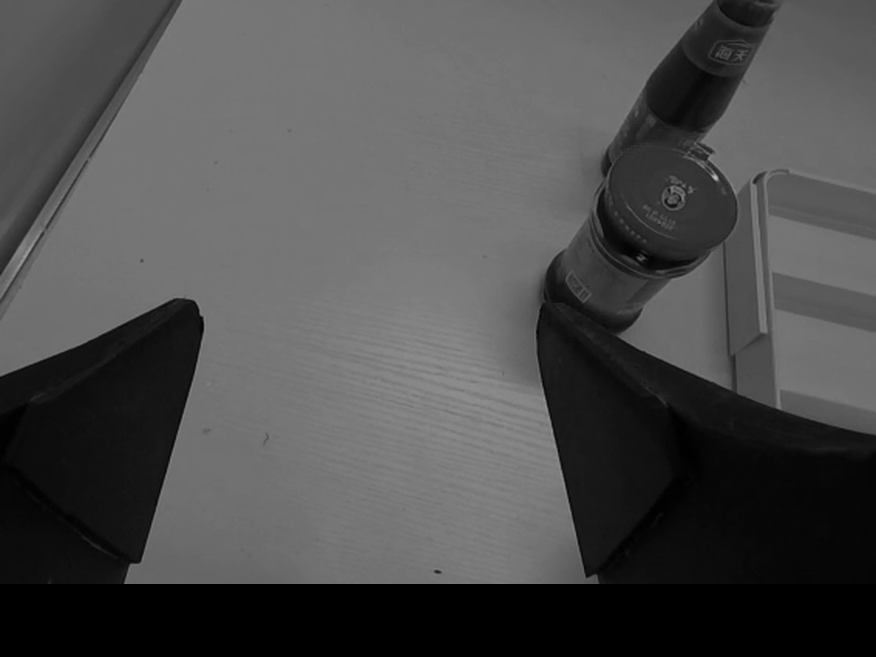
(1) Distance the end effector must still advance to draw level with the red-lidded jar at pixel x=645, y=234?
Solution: approximately 11.0 cm
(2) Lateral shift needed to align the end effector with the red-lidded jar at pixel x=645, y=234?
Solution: 13.0 cm right
